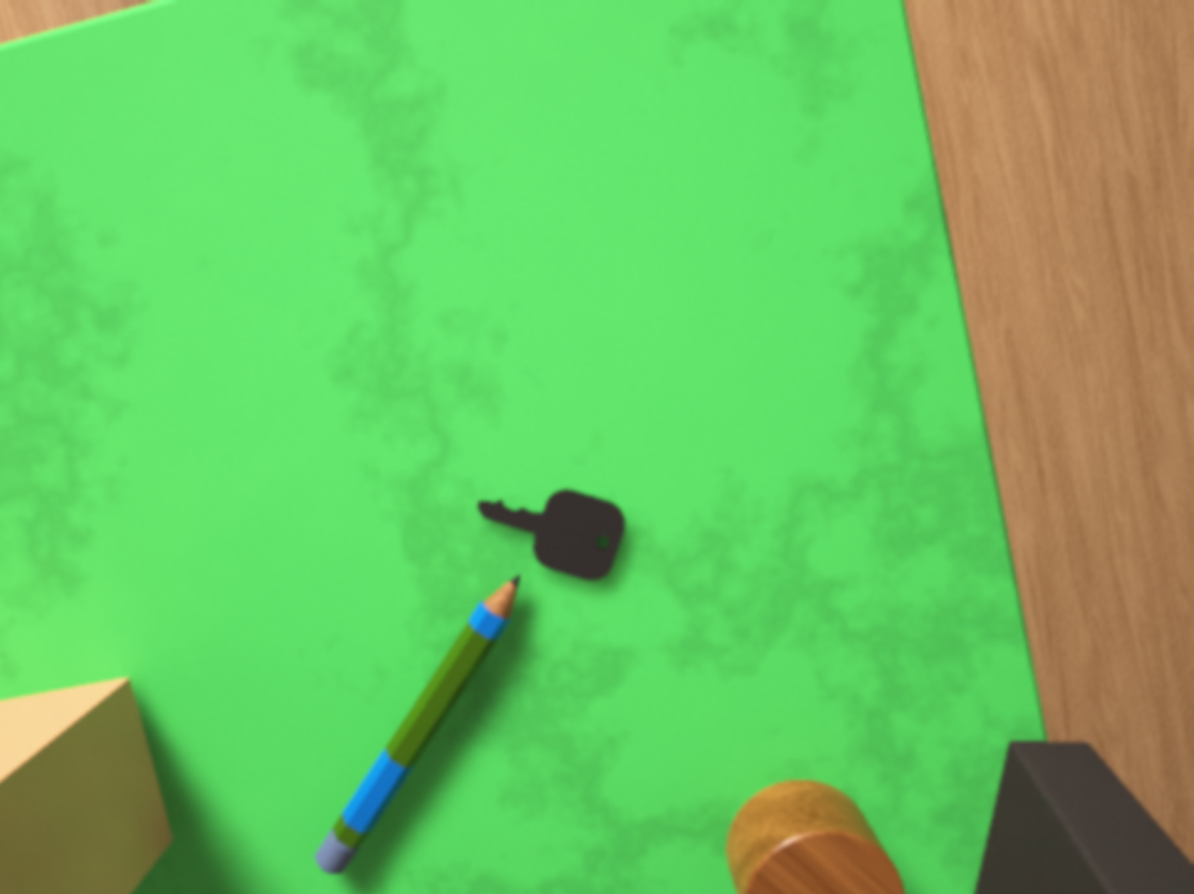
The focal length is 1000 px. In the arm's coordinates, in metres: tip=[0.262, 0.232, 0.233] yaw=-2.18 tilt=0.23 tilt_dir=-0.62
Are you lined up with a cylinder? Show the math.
Cylinder: pixel (813, 872)
Going straight down, the gripper lands at: (527, 497)
Offset right in the image ≈ 0.080 m
Offset up in the image ≈ -0.094 m
Image right, in the arm's axes = (cos(yaw), sin(yaw)) = (cos(-2.18), sin(-2.18)) = (-0.572, -0.820)
Image up, in the arm's axes = (-sin(yaw), cos(yaw)) = (0.820, -0.572)
Move = offset right × image right + offset up × image up = 0.080 × (-0.572, -0.820) + (-0.094) × (0.820, -0.572) = (-0.123, -0.012) m
Target = tip + move = (0.262, 0.232) + (-0.123, -0.012) = (0.139, 0.220) m
Length of the move = √((-0.123)² + (-0.012)²) = 0.124 m
Lined up (within 0.02 m)? 0.124 ≥ 0.02, so no
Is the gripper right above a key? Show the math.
Key: pixel (566, 531)
Going straight down, the gripper lands at: (527, 497)
Offset right in the image ≈ 0.011 m
Offset up in the image ≈ -0.009 m
Image right, in the arm's axes = (cos(yaw), sin(yaw)) = (cos(-2.18), sin(-2.18)) = (-0.572, -0.820)
Image up, in the arm's axes = (-sin(yaw), cos(yaw)) = (0.820, -0.572)
Move = offset right × image right + offset up × image up = 0.011 × (-0.572, -0.820) + (-0.009) × (0.820, -0.572) = (-0.014, -0.004) m
Target = tip + move = (0.262, 0.232) + (-0.014, -0.004) = (0.248, 0.228) m
Length of the move = √((-0.014)² + (-0.004)²) = 0.015 m
Lined up (within 0.02 m)? 0.015 < 0.02, so yes
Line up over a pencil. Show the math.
Pencil: pixel (417, 729)
Going straight down, the gripper lands at: (527, 497)
Offset right in the image ≈ -0.029 m
Offset up in the image ≈ -0.067 m
Image right, in the arm's axes = (cos(yaw), sin(yaw)) = (cos(-2.18), sin(-2.18)) = (-0.572, -0.820)
Image up, in the arm's axes = (-sin(yaw), cos(yaw)) = (0.820, -0.572)
Move = offset right × image right + offset up × image up = -0.029 × (-0.572, -0.820) + (-0.067) × (0.820, -0.572) = (-0.038, 0.062) m
Target = tip + move = (0.262, 0.232) + (-0.038, 0.062) = (0.224, 0.294) m
Length of the move = √((-0.038)² + 0.062²) = 0.073 m
Lined up before moving (within 0.02 m)? 0.073 ≥ 0.02, so no
